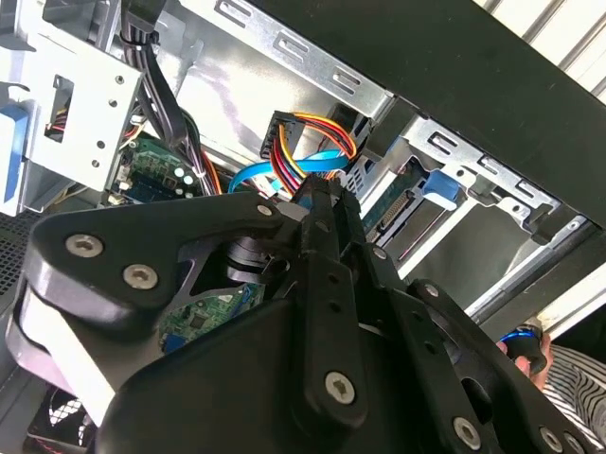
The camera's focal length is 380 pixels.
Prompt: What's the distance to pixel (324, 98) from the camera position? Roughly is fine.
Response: Maybe 31 centimeters.

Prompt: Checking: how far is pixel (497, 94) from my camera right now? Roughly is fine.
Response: The camera is 13 centimeters from pixel (497, 94).

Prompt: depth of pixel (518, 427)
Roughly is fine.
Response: Approximately 8 centimeters.

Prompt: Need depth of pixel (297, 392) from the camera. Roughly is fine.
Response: 6 centimeters from the camera.

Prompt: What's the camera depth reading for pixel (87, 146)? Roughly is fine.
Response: 16 centimeters.

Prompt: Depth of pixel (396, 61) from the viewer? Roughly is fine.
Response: That's 13 centimeters.

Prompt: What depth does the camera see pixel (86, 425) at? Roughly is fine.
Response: It's about 33 centimeters away.

